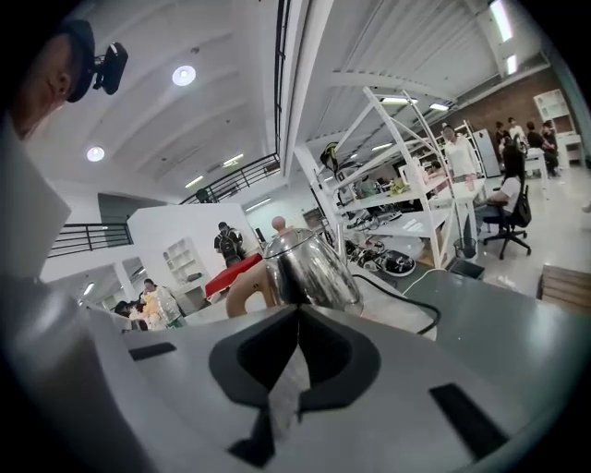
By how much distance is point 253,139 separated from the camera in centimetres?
642.4

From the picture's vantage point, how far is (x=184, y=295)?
119.96 inches

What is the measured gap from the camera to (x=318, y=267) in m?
0.185

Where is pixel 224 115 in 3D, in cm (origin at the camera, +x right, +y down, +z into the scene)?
(-292.9, -480.7, 415.6)

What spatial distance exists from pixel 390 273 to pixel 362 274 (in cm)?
121.0

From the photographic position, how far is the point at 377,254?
1622 mm

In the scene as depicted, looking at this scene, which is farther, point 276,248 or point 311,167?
point 311,167

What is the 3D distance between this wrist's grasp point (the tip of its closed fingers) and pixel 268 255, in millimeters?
112

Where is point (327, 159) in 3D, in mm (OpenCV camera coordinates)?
(449, -1189, 1974)

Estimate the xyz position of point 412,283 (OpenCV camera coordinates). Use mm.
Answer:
(1037, 427, 1027)

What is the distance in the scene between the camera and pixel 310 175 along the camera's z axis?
2869 millimetres

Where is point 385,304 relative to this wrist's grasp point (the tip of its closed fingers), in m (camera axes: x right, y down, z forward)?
(0.172, 0.076, 0.117)

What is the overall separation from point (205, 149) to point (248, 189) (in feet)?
11.128

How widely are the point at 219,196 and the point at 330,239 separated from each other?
4841mm

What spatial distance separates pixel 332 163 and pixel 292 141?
146.7 cm

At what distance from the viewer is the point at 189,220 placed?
3.333 metres

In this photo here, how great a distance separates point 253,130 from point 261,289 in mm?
8055

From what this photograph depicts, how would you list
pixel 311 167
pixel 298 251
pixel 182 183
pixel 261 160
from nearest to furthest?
pixel 298 251 < pixel 311 167 < pixel 261 160 < pixel 182 183

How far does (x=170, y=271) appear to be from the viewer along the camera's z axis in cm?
318.9

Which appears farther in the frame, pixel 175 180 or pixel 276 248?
pixel 175 180

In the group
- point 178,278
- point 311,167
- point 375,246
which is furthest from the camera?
point 178,278

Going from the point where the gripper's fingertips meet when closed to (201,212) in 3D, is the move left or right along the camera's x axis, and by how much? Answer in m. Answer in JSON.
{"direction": "left", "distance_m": 2.677}

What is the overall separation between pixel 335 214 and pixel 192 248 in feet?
12.755

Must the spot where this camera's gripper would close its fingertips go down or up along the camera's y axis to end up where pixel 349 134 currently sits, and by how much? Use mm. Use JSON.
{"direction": "up", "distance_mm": 1196}

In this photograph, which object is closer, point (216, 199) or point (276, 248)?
point (276, 248)

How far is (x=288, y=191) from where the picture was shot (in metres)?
6.368

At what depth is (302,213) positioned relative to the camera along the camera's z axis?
6554 millimetres
